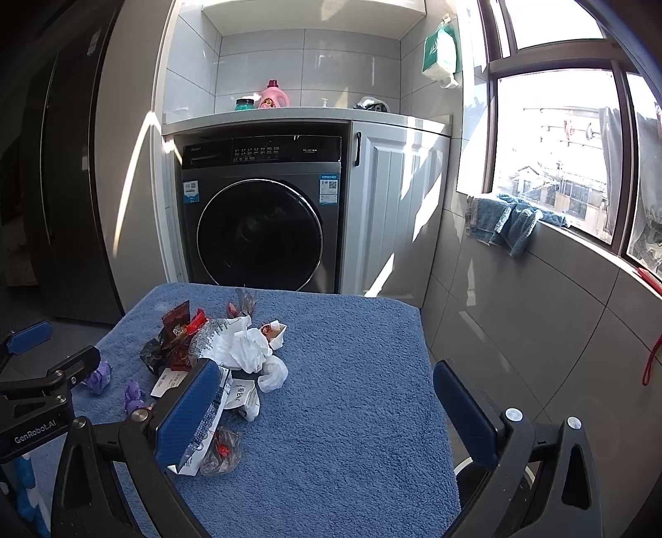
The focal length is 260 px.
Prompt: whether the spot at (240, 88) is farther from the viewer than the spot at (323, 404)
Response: yes

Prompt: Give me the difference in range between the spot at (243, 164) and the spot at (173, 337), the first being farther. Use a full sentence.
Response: The depth of the spot at (243, 164) exceeds that of the spot at (173, 337) by 48.7 cm.

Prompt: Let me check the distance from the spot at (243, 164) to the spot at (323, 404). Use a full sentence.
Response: distance from the spot at (243, 164) to the spot at (323, 404) is roughly 79.0 cm

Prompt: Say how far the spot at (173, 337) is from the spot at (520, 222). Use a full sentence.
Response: The spot at (520, 222) lies at a distance from the spot at (173, 337) of about 78.0 cm.

